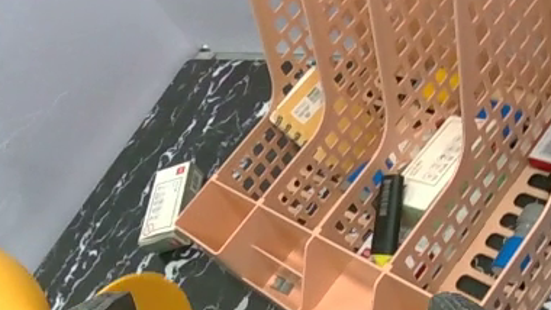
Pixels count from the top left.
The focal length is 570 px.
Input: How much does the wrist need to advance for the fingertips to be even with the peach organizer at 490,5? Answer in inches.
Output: Around 12 inches to go.
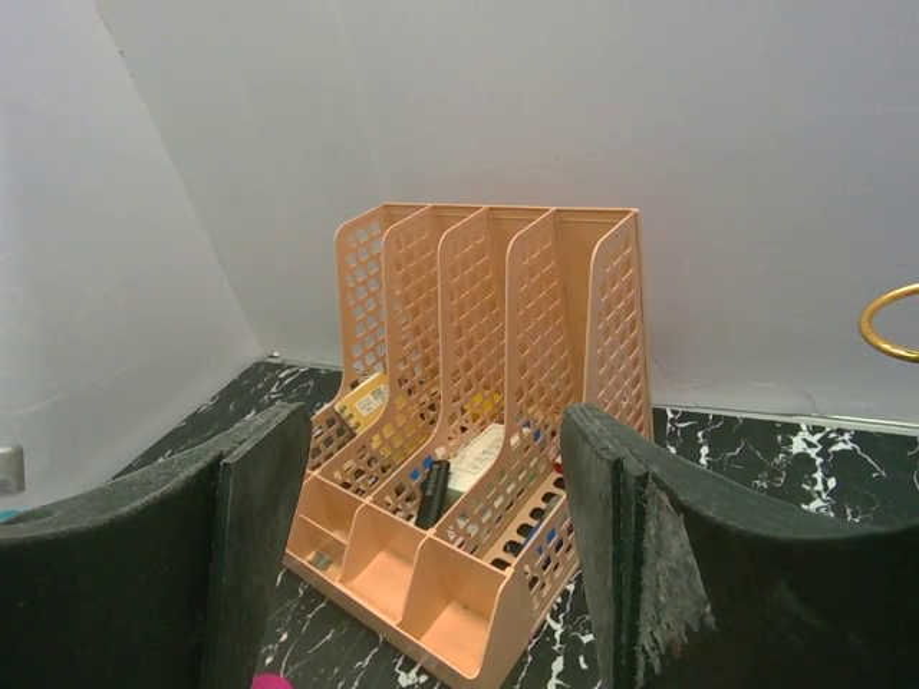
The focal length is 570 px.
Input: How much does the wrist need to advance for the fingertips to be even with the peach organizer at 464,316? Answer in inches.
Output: Around 12 inches to go.
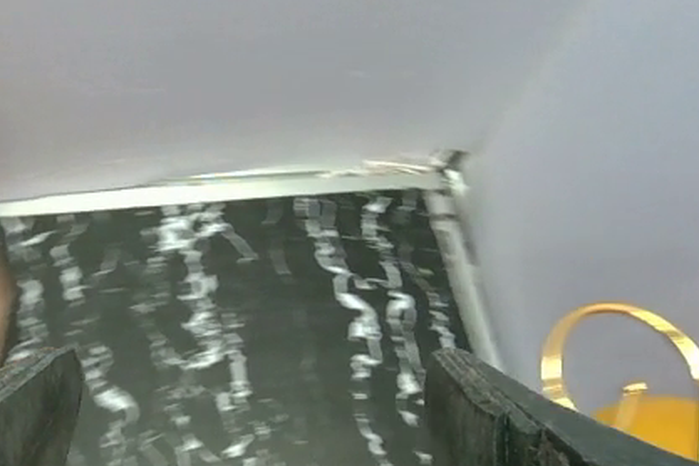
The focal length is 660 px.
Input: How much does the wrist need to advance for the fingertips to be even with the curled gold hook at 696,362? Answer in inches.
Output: Around 5 inches to go.
